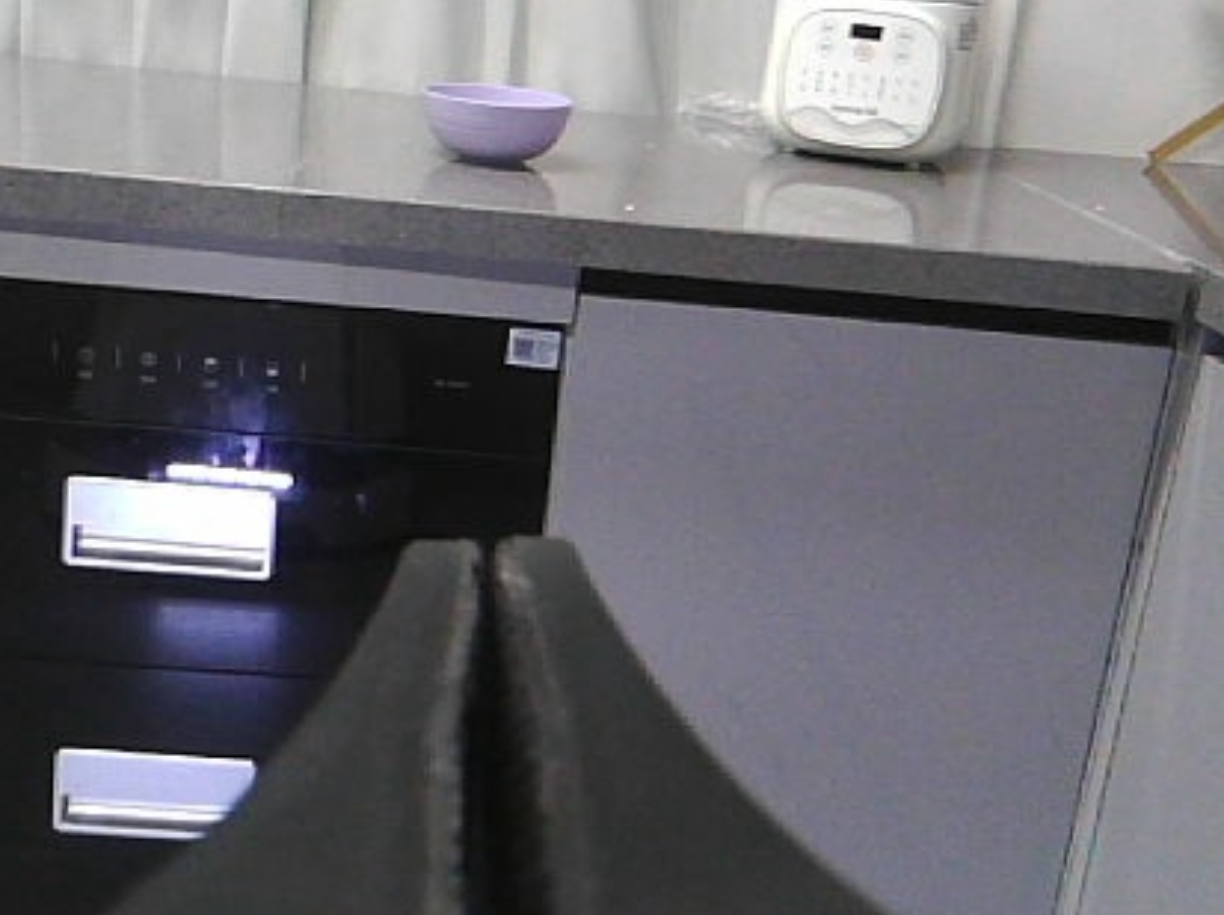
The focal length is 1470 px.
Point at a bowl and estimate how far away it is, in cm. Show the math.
Location: (499, 122)
Endpoints: (431, 124), (564, 124)
Apparent size = 564 − 431 = 133 px
True size ≈ 11.4 cm
Distance = focal length × true size ÷ apparent size = 1470 × 11.4 ÷ 133 = 126.0 cm
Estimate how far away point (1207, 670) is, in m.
1.065
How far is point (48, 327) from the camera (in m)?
1.123
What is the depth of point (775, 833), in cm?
7.5
